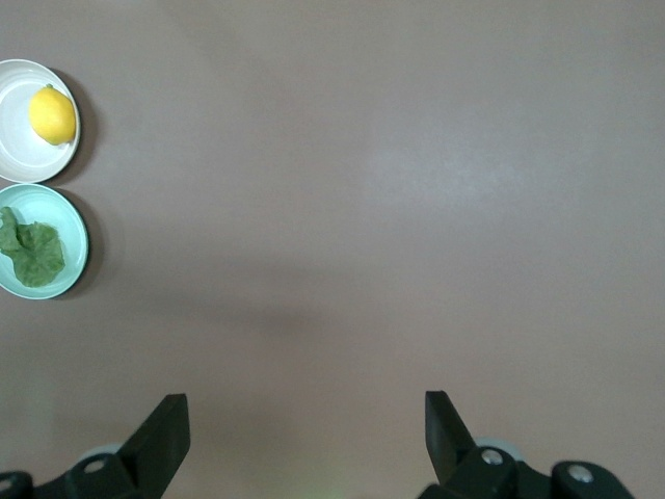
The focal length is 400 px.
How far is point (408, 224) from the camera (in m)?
0.635
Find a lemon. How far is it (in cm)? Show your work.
Pixel: (52, 114)
Endpoints: (36, 133), (69, 100)
Span in pixels = √((69 − 36)² + (133 − 100)²) = 47 px
True span ≈ 7.3 cm
Distance from the camera = focal length × true span / span in pixels = 400 × 7.3 / 47 = 62.1 cm
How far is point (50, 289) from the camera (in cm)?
68.0
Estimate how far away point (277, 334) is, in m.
0.672
